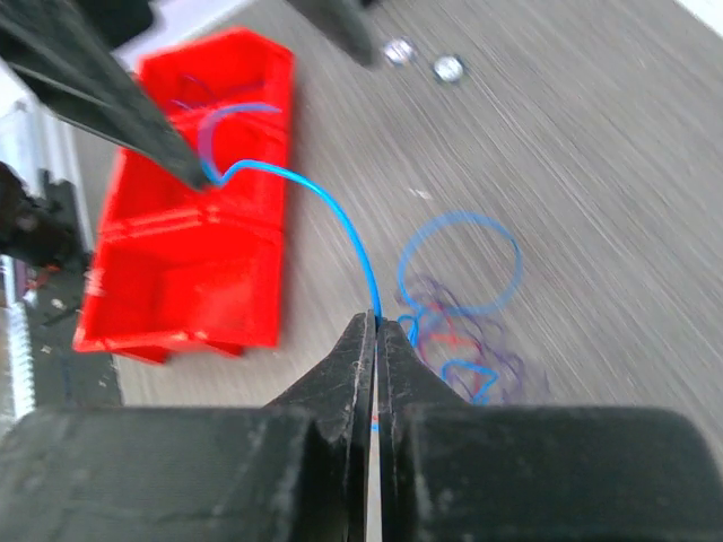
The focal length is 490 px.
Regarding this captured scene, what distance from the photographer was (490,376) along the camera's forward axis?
410mm

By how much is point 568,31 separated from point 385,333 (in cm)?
52.2

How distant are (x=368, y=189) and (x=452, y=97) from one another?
0.14 m

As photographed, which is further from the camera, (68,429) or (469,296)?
(469,296)

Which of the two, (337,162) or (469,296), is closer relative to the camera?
(469,296)

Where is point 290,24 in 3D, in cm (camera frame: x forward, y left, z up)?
(65.6, 9.3, 33.0)

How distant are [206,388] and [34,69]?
36.9cm

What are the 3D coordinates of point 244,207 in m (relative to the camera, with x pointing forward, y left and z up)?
(0.558, 0.131, 0.072)

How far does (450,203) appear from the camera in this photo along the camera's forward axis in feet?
1.58

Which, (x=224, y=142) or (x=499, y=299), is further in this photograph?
(x=224, y=142)

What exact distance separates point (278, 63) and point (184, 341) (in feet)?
1.12

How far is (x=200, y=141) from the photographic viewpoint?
541mm

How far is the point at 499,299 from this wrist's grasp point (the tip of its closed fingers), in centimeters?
30.6

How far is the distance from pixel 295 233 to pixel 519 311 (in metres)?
0.25

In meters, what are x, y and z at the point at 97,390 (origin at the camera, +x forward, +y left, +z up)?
(0.533, 0.281, -0.127)

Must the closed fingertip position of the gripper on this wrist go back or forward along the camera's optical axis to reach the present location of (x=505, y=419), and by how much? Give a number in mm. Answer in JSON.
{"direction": "back", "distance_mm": 116}

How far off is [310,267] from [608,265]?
0.28 metres

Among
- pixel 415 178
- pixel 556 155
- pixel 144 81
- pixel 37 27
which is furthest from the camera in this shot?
pixel 144 81

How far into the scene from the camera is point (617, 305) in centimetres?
39.8

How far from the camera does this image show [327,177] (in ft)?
1.78

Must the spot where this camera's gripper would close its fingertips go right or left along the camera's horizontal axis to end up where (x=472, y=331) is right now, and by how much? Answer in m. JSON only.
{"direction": "right", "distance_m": 0.095}

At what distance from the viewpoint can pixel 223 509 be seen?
0.03m

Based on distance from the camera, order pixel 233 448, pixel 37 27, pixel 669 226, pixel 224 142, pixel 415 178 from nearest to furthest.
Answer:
pixel 233 448 < pixel 37 27 < pixel 669 226 < pixel 415 178 < pixel 224 142

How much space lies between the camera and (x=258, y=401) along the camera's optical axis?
1.540 feet

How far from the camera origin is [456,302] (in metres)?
0.44

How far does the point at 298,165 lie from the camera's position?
0.56m

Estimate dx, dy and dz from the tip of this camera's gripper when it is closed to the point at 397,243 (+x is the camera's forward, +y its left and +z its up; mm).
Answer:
(335, -31, 45)
